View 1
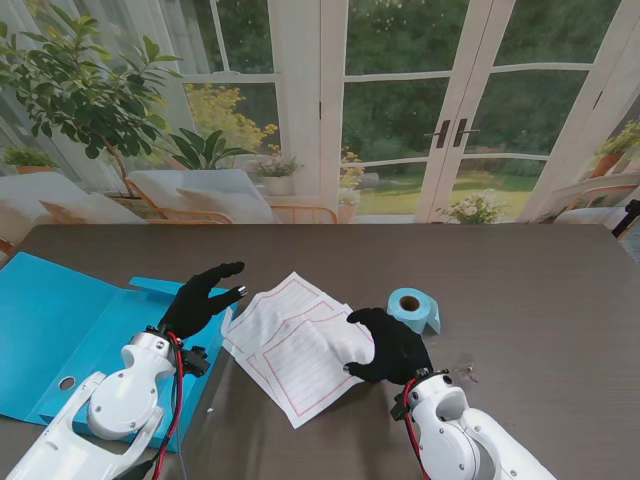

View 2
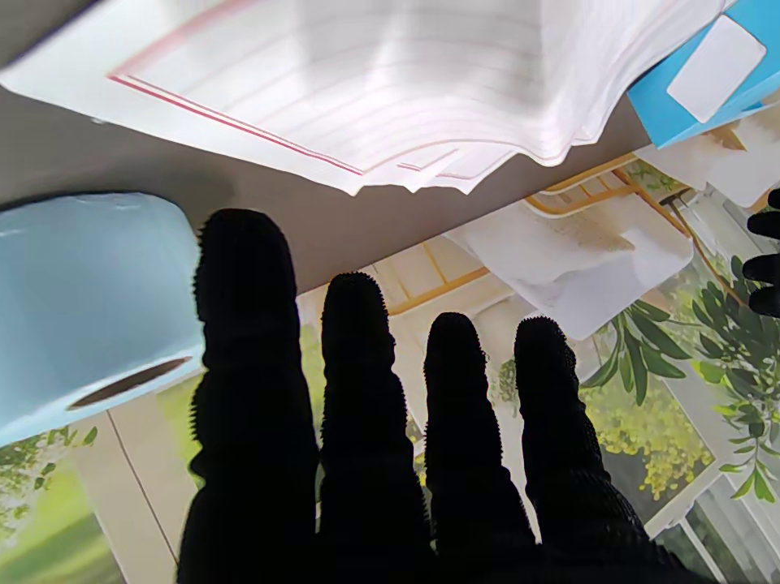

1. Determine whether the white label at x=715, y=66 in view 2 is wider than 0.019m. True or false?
true
